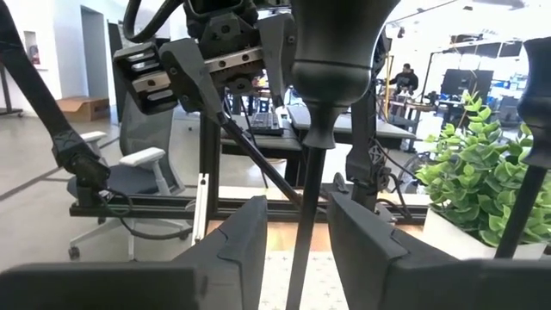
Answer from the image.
Operator: Is the leafy plant near (x=473, y=176) beyond where the jaws end up after a 260 millimetres advance along their pointing direction?
Robot: no
Operator: Side of the leafy plant near (x=473, y=176) with respect to the end effector: left or right?
Robot: right
